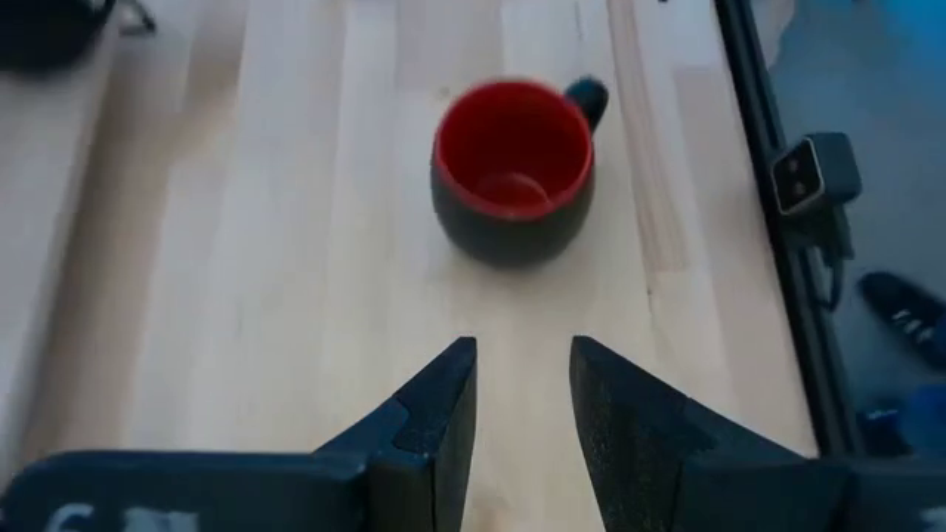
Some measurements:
Input: If I wanted my jaws lined up with the handle near (586, 90), how far would I slide sideways in cm? Use signs: + is right.
Output: 6
Input: With a tolerance of 1.2 centimetres, is the gripper pointed at the red mug? (yes/no)
Output: no
Input: Estimate the distance from the camera to the low wooden board near (271, 288). Measure in cm.
Output: 36
Input: If the hand keeps moving straight where it points, how far until the fingertips are level with the red mug in cm?
Output: 24
